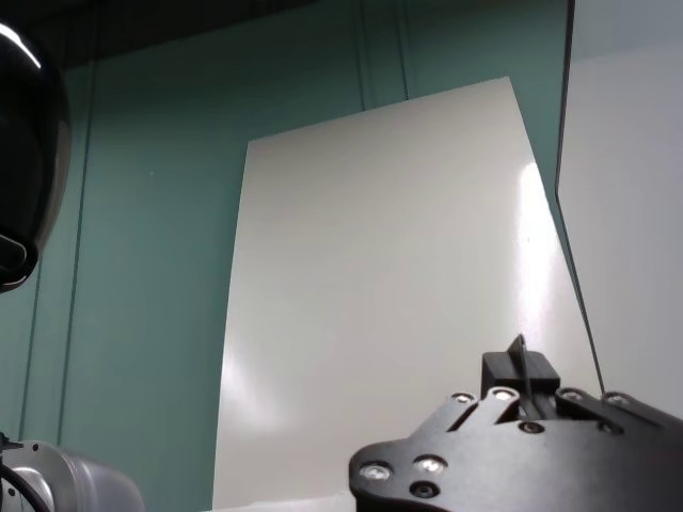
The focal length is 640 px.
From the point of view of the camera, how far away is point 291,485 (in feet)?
4.40

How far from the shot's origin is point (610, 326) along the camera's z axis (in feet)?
2.55

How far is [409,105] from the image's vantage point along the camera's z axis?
1.90 metres

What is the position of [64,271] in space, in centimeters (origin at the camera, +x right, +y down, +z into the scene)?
(-91.1, 2.0, 206.9)

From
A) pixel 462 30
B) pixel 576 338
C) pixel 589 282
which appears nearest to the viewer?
pixel 589 282

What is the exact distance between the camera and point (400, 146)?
1.81 meters

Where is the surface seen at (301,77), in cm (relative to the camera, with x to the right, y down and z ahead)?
(-16.0, -60.4, 208.3)

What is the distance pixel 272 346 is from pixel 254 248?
31.8 cm

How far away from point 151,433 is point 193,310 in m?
0.35

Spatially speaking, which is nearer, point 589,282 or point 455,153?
point 589,282

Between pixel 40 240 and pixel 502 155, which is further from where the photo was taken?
pixel 502 155

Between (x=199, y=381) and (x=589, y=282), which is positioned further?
(x=199, y=381)

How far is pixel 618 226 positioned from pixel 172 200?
1.63 metres

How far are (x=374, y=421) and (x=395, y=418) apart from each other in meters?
0.05

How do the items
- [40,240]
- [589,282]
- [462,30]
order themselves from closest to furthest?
[40,240], [589,282], [462,30]

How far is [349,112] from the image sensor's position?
198.3 centimetres

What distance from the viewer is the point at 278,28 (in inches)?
85.74

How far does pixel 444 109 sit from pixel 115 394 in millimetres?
1235

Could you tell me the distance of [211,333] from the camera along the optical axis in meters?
1.82

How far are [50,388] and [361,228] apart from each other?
105.0 cm

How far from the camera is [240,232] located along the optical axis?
1794 millimetres

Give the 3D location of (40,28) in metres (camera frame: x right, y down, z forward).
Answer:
(-1.190, -0.905, 2.488)

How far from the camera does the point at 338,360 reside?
58.42 inches
